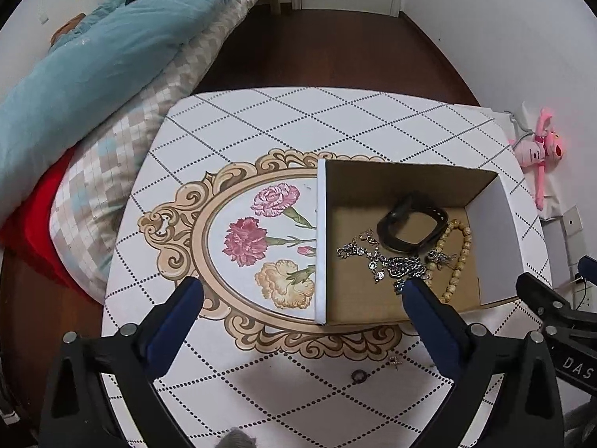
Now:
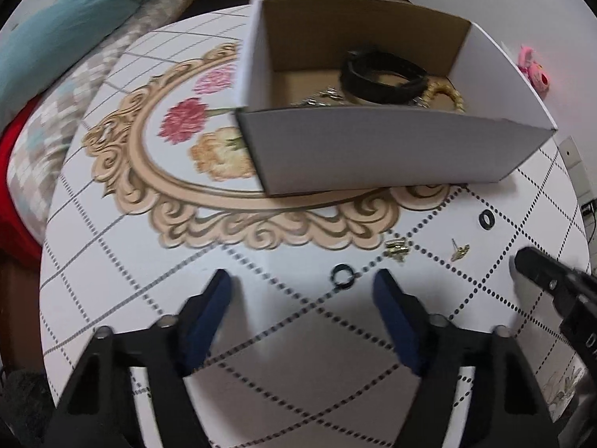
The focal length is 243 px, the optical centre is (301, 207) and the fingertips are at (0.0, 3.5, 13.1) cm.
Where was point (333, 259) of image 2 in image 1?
[354, 366]
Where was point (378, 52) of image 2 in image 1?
[413, 203]
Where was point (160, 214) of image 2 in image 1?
[234, 324]
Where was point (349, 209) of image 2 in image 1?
[369, 335]
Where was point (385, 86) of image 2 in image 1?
[411, 244]
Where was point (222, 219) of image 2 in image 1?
[284, 336]
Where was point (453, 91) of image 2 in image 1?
[466, 228]
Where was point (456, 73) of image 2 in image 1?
[472, 208]
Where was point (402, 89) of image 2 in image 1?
[424, 246]
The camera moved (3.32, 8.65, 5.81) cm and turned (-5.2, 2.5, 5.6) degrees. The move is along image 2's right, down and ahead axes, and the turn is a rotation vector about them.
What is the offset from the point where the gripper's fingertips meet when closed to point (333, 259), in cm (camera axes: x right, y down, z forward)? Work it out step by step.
Match in image 1: (354, 366)
Lens distortion: too large to triangulate
Depth by eye ≈ 12.6 cm
Right of the camera = (x - centre x) · depth / focal length = (333 - 301) · 12.6 / 243 = 1.7 cm
Down from the camera = (y - centre y) · depth / focal length = (259 - 207) · 12.6 / 243 = 2.7 cm
From the fingertips = (right, down, depth) - fingertips = (1.7, 2.7, 12.6) - (0.0, 3.5, 13.1) = (1.7, -0.8, -0.5) cm
Between the fingers? yes
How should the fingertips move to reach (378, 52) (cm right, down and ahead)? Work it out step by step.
Match in image 1: (413, 203)
Lens distortion: too large to triangulate
Depth by eye ≈ 15.5 cm
Right of the camera ≈ 6.0 cm
Down from the camera ≈ -12.1 cm
From the fingertips = (right, down, depth) - fingertips = (6.0, -12.1, 15.5) - (0.0, 3.5, 13.1) = (6.0, -15.6, 2.4) cm
Between the fingers? no
